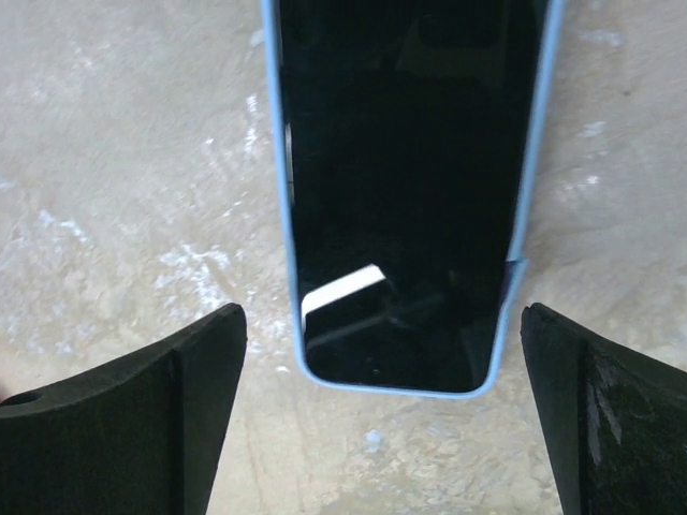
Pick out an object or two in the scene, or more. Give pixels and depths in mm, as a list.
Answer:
- light blue phone case (392,391): 177 mm

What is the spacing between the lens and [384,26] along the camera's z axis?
11.8cm

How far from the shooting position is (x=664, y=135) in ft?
0.41

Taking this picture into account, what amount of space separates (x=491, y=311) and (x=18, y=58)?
170mm

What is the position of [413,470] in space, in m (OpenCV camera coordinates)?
(0.033, 0.100, 0.215)

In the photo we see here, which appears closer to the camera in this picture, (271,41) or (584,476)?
(584,476)

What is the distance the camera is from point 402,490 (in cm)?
22.4

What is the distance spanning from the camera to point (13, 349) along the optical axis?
225 millimetres

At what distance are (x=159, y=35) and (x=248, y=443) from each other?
177 millimetres

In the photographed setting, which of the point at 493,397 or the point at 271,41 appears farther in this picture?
the point at 493,397

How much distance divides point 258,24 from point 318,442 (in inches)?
6.84

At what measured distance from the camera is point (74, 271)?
19.5 centimetres

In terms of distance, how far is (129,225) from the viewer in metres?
0.18

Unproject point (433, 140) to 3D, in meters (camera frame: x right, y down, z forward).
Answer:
(0.025, -0.033, 0.129)

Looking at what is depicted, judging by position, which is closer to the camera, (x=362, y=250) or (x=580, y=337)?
(x=580, y=337)

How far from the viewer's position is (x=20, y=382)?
23.6 centimetres

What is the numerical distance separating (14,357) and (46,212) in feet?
0.29

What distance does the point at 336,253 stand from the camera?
15.4 cm
